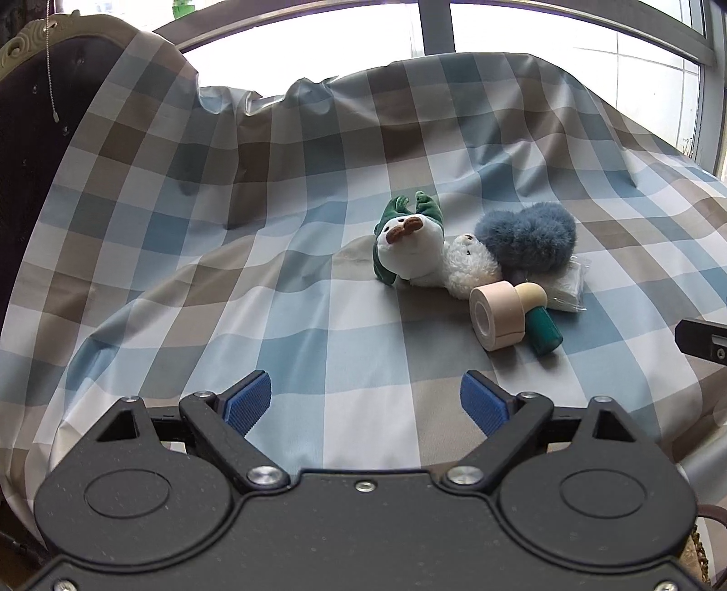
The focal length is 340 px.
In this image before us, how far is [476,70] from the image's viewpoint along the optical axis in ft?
1.48

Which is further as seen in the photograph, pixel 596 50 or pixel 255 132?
pixel 596 50

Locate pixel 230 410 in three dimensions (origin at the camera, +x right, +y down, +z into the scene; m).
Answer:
(-0.046, 0.038, 0.103)

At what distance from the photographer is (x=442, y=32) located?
51.6 centimetres

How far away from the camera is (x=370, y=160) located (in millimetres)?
486

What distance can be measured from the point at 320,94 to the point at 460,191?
27.8cm

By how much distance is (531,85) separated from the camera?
44.3cm

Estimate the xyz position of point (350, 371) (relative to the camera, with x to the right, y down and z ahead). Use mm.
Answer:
(-12, 56, 248)

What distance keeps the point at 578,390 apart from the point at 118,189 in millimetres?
593

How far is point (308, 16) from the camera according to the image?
0.58 metres

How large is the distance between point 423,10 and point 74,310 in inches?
30.77

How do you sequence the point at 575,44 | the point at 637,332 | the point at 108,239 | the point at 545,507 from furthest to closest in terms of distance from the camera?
the point at 575,44
the point at 108,239
the point at 637,332
the point at 545,507

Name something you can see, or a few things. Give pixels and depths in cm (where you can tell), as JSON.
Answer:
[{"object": "teal stem", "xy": [543, 325], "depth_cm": 22.4}, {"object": "beige tape roll", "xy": [493, 316], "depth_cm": 21.6}, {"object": "clear tissue pack", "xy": [568, 287]}, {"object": "small fluffy white plush", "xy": [470, 266], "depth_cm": 26.3}, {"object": "blue furry ball", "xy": [527, 241], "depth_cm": 24.7}, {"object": "checked cloth", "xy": [318, 318], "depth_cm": 29.2}]

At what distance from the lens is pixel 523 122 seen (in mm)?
453

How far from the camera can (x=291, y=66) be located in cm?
66.0

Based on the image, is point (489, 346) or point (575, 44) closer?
point (489, 346)

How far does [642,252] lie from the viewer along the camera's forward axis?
0.974 feet

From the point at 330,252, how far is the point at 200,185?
0.26 metres
